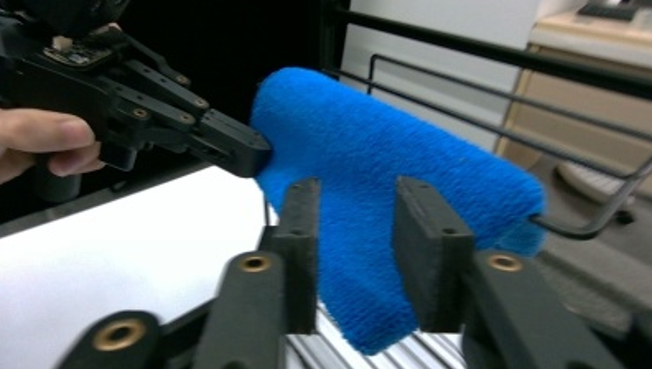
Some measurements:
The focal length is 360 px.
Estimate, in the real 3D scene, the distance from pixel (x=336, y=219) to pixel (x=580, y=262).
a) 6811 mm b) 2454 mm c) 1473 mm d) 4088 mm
c)

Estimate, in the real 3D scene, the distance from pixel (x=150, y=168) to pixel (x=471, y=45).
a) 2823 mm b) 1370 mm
b)

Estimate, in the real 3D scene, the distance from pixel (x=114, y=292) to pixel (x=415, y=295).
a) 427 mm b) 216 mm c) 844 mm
a)

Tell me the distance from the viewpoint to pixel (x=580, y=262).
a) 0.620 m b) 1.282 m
b)

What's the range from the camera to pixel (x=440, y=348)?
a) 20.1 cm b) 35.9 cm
b)

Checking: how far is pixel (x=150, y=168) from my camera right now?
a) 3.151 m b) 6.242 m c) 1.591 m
c)

